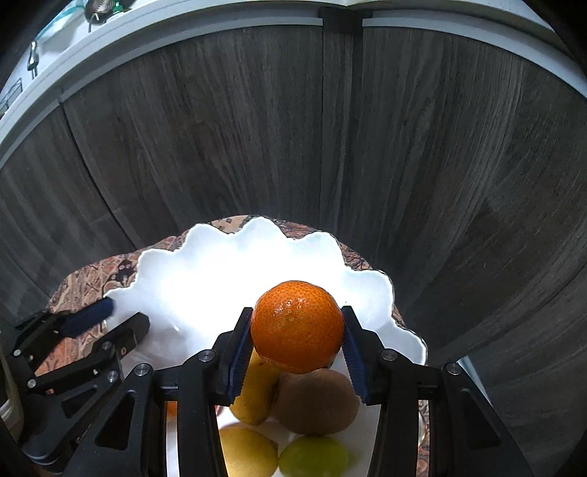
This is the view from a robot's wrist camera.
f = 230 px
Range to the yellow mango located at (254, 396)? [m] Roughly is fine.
I'd say 0.14 m.

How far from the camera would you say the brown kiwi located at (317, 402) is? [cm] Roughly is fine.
Roughly 13 cm from the viewpoint.

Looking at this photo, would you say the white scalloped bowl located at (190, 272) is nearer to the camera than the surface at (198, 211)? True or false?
true

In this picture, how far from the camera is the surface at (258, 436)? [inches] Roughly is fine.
5 in or so.

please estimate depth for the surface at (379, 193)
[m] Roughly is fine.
0.33 m.

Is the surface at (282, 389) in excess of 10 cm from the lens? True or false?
true

